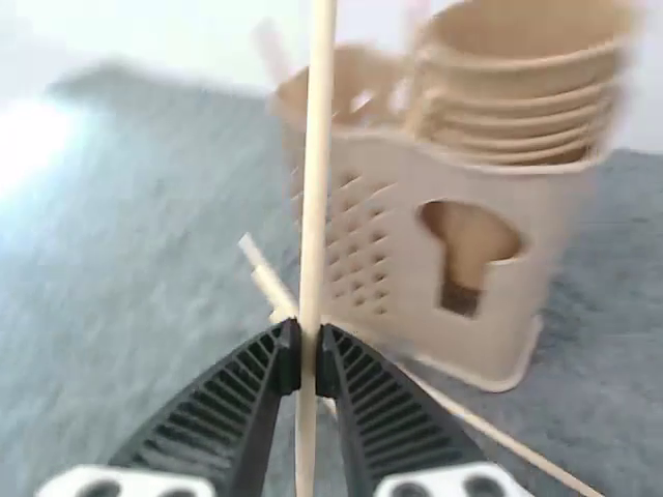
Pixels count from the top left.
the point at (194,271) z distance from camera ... 36.5 centimeters
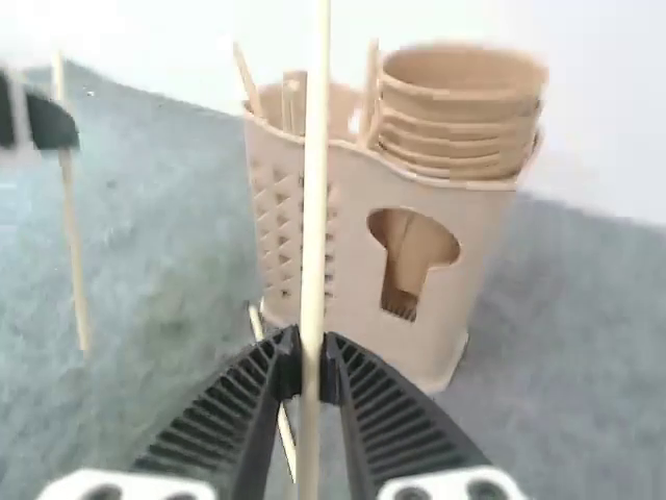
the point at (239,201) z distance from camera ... 43.8 centimeters
